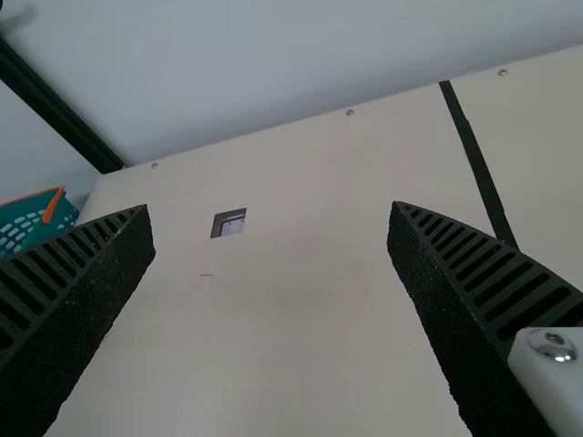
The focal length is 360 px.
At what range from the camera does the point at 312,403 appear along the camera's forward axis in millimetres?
395

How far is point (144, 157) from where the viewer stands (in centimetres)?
85.8

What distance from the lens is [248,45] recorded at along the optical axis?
0.647 m

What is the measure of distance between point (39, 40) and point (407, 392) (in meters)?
0.816

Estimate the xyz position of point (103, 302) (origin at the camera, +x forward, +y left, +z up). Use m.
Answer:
(0.091, 0.049, -0.022)

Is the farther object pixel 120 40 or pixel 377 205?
pixel 120 40

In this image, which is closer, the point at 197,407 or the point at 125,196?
the point at 197,407

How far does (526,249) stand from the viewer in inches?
16.05

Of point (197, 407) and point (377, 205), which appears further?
point (377, 205)

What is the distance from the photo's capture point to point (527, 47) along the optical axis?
61.5 centimetres

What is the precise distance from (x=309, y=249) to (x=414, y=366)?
206mm

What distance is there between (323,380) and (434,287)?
35.8 centimetres

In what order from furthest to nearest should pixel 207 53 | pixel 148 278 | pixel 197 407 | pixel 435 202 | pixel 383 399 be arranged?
pixel 207 53, pixel 148 278, pixel 435 202, pixel 197 407, pixel 383 399

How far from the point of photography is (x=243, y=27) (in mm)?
622

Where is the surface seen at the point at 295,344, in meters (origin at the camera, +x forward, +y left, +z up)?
(0.441, -0.004, -0.156)

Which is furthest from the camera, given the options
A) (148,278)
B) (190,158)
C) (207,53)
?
(190,158)

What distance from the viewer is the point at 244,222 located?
23.41 inches

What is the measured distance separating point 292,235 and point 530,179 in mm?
327

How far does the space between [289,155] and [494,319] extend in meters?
0.599

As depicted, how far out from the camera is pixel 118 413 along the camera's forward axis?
46.8 centimetres

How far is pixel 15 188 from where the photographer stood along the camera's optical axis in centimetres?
96.5

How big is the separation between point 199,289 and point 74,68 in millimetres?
506

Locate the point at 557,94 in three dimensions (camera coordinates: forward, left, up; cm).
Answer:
(51.9, -38.9, 18.2)
